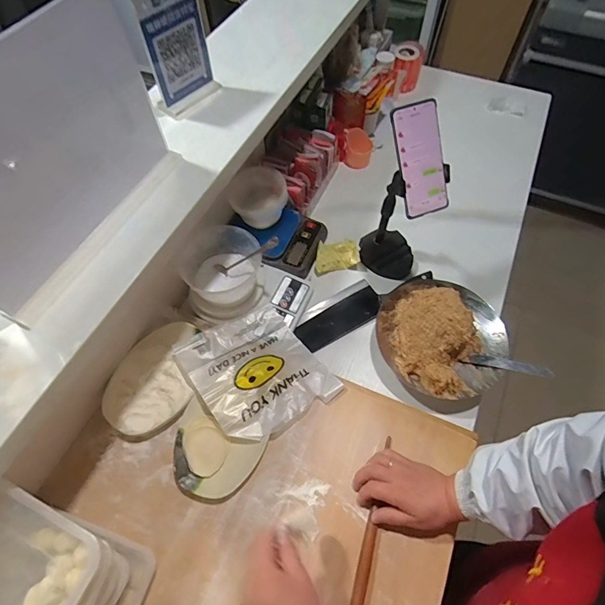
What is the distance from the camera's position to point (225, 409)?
1.981ft

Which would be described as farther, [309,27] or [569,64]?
[569,64]

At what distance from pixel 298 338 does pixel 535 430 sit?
1.306 ft

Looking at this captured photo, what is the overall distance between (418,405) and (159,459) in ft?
1.427

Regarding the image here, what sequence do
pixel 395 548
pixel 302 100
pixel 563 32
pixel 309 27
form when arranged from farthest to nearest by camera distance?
pixel 563 32
pixel 302 100
pixel 309 27
pixel 395 548

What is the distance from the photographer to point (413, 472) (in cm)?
54.6

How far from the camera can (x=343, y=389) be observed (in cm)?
64.3

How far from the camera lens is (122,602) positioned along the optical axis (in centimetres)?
50.2

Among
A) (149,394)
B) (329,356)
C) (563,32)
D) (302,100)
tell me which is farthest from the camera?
(563,32)

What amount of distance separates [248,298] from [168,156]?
0.279 metres

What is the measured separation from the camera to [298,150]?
885 millimetres

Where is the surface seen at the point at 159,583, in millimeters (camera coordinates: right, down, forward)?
(-195, 383, 523)

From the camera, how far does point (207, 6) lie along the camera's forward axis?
207.7 centimetres

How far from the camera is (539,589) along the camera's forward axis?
28.4 cm

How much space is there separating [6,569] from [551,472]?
572 mm

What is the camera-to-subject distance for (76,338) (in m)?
0.417

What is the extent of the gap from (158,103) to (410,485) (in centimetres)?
68.1

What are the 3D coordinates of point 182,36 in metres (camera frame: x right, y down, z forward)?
(-0.173, -0.382, 0.551)

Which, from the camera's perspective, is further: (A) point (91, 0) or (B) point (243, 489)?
(B) point (243, 489)

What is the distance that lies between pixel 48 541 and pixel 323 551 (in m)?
0.340

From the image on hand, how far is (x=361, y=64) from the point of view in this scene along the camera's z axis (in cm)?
97.8

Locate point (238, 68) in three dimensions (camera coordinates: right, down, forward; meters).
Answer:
(-0.115, -0.423, 0.692)

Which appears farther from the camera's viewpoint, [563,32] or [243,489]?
[563,32]
